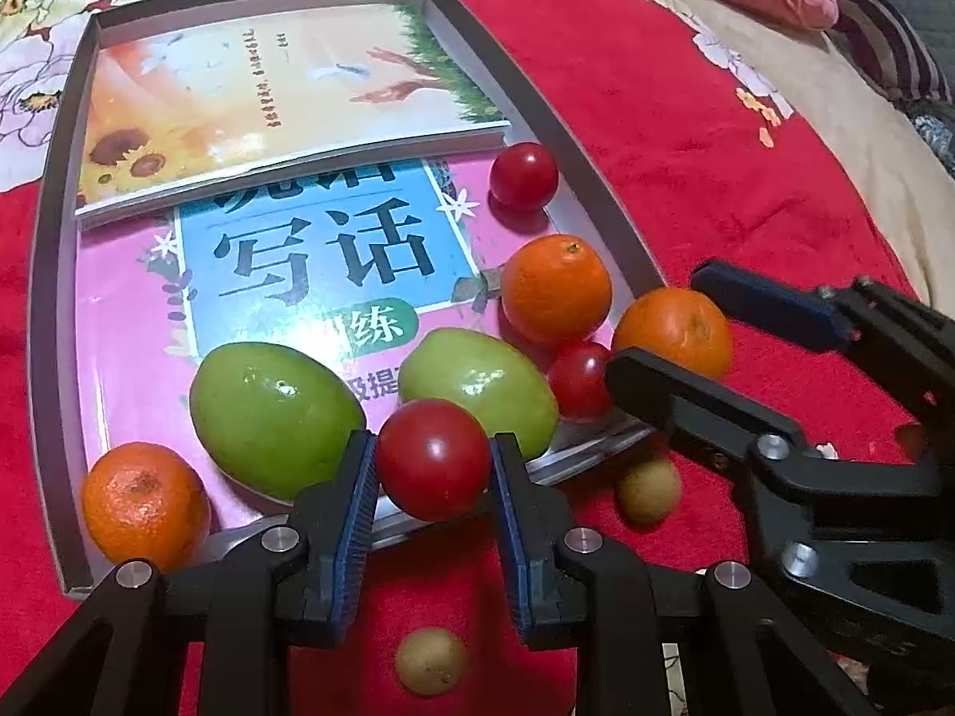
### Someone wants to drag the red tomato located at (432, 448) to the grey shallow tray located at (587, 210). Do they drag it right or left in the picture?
right

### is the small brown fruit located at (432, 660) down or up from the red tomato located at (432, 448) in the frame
down

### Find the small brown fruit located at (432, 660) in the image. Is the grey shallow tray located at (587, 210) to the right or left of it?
right

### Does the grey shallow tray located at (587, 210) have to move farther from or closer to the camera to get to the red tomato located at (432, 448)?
closer

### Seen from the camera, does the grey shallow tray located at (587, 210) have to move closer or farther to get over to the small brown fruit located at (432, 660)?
closer

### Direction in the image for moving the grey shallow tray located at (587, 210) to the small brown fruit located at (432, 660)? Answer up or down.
down

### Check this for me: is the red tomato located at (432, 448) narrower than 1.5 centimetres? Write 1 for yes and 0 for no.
0

